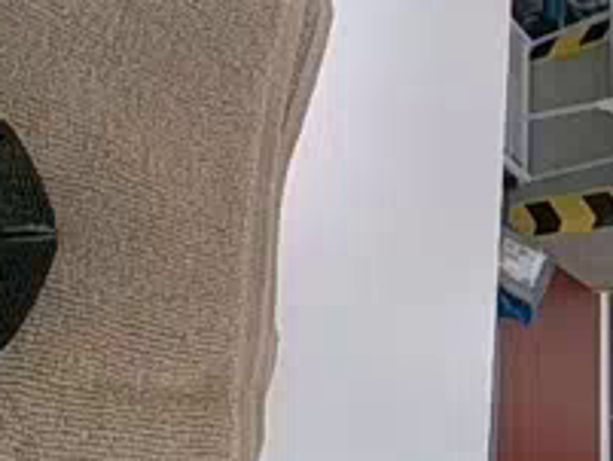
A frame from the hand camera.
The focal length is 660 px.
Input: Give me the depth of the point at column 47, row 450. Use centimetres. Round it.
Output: 20
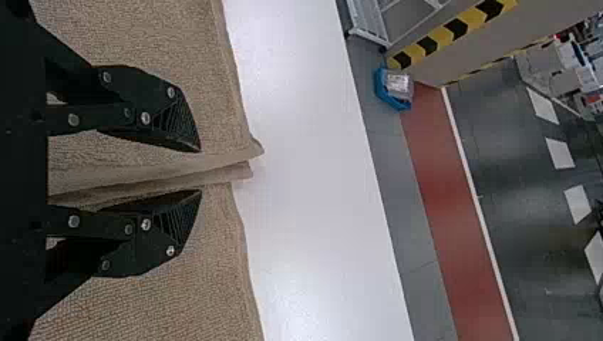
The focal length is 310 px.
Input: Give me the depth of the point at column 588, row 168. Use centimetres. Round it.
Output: 774
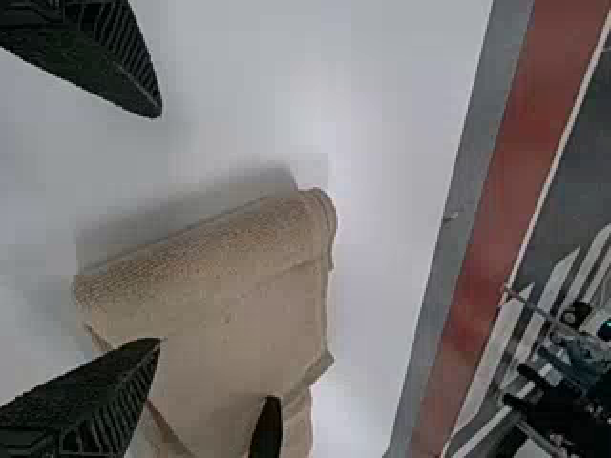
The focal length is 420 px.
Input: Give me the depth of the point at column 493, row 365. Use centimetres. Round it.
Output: 439
